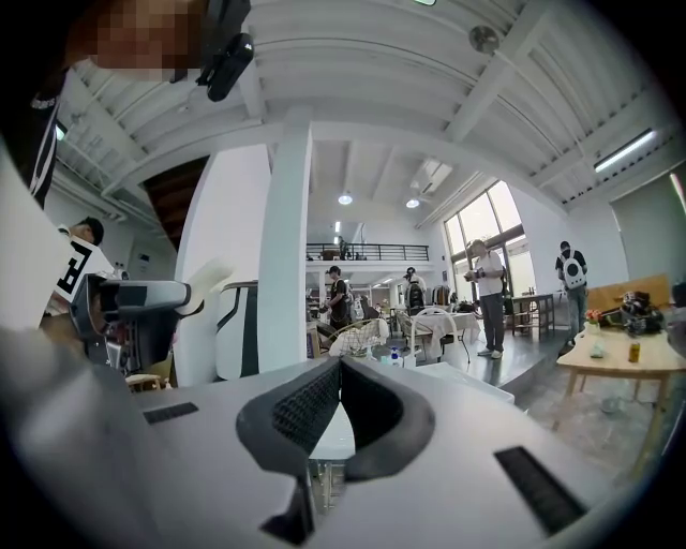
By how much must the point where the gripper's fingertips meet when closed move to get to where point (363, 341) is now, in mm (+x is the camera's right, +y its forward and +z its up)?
(177, 1122, -461)

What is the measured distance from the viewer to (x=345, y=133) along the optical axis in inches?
45.25

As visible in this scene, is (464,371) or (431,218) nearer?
(464,371)

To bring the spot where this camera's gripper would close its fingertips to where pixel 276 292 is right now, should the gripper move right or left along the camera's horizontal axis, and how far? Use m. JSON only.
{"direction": "left", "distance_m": 0.307}

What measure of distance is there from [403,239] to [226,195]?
255.93 inches

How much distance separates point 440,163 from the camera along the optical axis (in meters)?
3.894

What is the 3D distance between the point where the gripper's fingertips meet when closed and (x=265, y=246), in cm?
78.5

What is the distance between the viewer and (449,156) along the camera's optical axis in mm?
1284

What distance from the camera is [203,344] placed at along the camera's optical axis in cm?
99.0

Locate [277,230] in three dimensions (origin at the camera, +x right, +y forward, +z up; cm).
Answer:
(-33.6, 78.1, 24.1)

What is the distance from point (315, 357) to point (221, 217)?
1.593 m

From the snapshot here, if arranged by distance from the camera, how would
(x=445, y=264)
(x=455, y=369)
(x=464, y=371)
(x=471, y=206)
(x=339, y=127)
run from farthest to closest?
1. (x=445, y=264)
2. (x=471, y=206)
3. (x=464, y=371)
4. (x=339, y=127)
5. (x=455, y=369)

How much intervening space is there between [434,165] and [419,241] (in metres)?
3.221

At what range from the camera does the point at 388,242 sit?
6571 mm

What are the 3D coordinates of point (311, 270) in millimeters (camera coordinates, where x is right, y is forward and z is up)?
(-1225, 6284, 237)

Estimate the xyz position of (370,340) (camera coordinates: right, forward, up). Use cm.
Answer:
(22.4, 124.7, -51.4)

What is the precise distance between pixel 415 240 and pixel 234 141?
6.918 m

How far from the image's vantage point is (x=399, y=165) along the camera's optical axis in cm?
481.8

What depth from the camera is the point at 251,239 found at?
81.78 inches

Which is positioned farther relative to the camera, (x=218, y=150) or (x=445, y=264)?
(x=445, y=264)

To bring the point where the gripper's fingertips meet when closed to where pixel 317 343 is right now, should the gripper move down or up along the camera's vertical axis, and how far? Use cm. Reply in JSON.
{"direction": "down", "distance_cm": 44.6}

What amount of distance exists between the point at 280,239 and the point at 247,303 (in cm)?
65.6

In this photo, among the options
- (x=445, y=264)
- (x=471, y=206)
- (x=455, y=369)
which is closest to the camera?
(x=455, y=369)

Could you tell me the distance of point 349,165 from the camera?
4.907m

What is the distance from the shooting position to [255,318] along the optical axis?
3.543 ft

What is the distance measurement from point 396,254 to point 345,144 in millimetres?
4511

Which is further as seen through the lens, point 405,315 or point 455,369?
point 405,315
